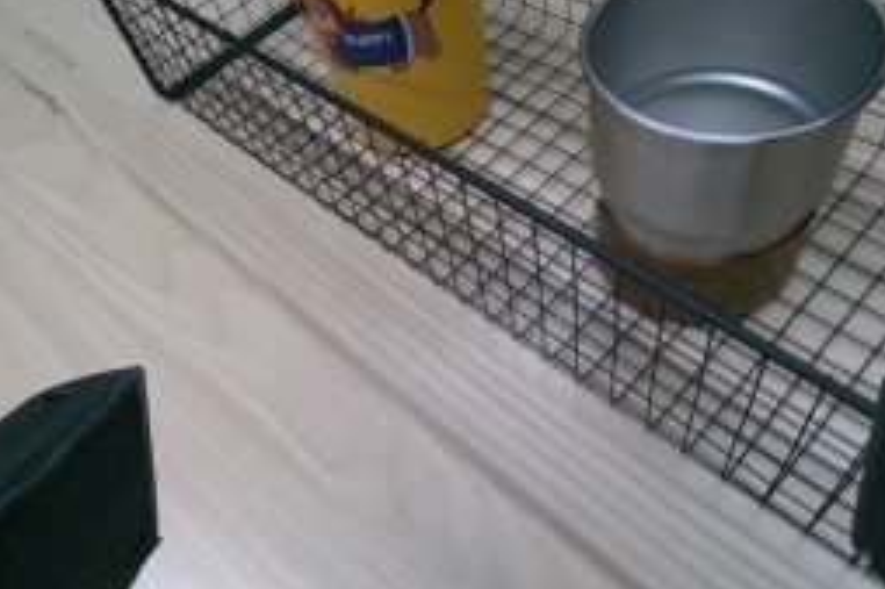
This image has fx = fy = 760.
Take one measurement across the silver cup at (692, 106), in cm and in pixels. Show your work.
True span ≈ 6.3 cm
Opposite edges: (590, 106), (862, 106)
Apparent span = 862 − 590 = 272 px
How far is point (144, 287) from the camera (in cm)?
30.4
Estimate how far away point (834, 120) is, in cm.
17.4
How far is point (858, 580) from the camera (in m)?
0.200
